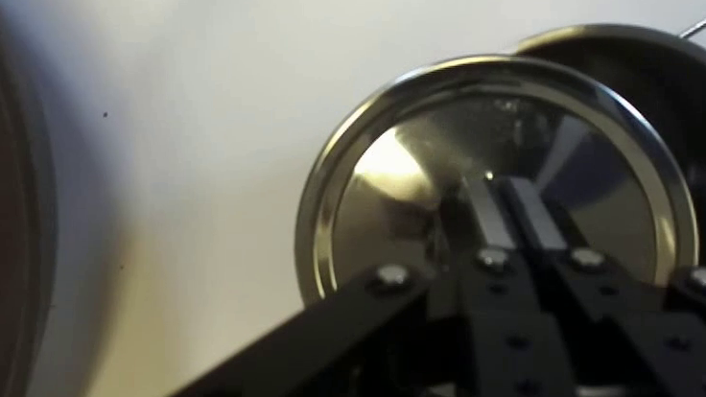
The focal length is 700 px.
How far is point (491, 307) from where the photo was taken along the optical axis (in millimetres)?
111

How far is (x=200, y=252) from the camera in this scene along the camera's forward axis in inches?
10.54

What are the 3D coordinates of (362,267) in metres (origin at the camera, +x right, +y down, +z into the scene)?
(0.002, 0.018, 0.191)

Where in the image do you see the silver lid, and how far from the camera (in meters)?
[489,135], 0.180 meters

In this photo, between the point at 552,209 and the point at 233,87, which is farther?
the point at 233,87

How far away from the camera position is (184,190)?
264 mm

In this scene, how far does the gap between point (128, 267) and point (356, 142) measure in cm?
13.2

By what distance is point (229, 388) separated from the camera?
0.312 feet

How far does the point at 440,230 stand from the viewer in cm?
16.8

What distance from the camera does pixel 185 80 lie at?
25.5cm

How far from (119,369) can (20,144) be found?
0.112 m

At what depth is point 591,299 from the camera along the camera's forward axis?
0.390 feet

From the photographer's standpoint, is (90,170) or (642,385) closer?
(642,385)

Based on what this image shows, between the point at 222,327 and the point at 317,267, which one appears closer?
the point at 317,267

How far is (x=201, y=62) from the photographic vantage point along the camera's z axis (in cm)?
25.3

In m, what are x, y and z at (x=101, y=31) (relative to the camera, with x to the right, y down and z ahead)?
(-0.093, -0.062, 0.257)

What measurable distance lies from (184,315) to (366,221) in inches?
4.57

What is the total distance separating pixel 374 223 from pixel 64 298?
0.506 feet
